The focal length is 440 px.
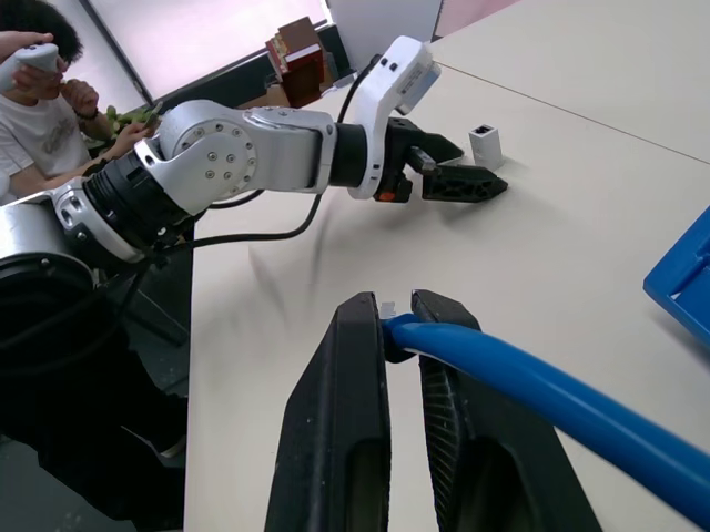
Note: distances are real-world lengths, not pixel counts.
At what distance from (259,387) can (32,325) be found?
0.146 m

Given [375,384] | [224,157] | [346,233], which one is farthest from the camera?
[346,233]

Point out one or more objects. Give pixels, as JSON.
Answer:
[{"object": "blue cable", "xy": [533, 394]}]

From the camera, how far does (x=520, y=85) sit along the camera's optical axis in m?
0.456

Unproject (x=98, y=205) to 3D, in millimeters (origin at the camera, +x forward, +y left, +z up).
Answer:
(275, 159, 39)

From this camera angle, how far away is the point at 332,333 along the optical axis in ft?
0.251

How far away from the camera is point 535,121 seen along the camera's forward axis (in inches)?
15.51

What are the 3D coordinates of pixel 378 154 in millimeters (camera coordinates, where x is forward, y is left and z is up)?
(318, -22, 82)

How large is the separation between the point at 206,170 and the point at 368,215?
0.153 meters

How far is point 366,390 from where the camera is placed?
0.064 m

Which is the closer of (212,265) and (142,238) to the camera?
(142,238)

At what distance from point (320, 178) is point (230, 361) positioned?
146 millimetres

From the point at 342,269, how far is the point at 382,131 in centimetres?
10.8

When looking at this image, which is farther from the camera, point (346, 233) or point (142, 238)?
point (346, 233)

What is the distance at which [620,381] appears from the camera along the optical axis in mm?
205

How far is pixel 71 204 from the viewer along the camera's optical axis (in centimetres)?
27.3

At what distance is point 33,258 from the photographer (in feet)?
0.847

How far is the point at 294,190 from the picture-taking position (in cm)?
32.3
